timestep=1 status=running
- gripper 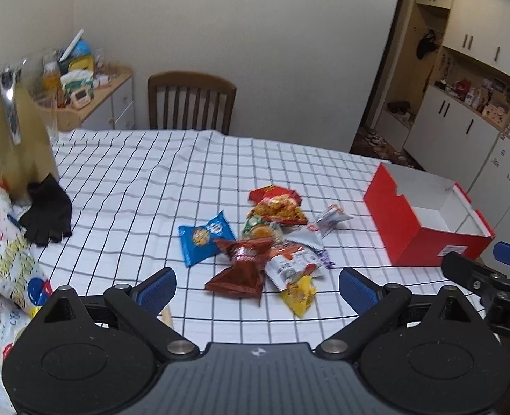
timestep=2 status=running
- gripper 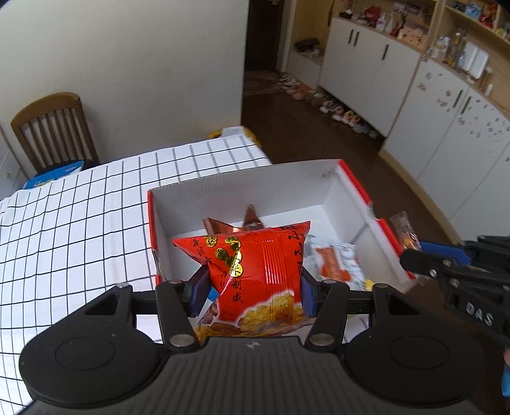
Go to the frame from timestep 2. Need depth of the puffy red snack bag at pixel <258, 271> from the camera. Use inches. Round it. 5 in
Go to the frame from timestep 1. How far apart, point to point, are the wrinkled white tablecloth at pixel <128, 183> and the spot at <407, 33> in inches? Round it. 130 in
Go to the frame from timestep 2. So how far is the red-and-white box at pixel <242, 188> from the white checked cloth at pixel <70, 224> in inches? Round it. 13 in
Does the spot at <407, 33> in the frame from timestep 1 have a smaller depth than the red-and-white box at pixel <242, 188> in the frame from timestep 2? No
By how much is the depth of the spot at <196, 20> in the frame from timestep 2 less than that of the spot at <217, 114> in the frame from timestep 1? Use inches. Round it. 18 in
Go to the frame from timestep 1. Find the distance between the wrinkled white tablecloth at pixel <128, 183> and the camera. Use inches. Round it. 20 in
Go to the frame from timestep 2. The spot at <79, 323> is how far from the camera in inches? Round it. 2 in
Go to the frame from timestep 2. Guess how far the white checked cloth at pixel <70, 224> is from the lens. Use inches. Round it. 14 in
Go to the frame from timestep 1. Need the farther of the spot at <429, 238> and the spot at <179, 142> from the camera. The spot at <179, 142>
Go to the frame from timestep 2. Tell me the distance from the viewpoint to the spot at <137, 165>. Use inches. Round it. 18 in
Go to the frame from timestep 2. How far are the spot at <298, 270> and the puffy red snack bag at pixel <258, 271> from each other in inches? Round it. 1 in
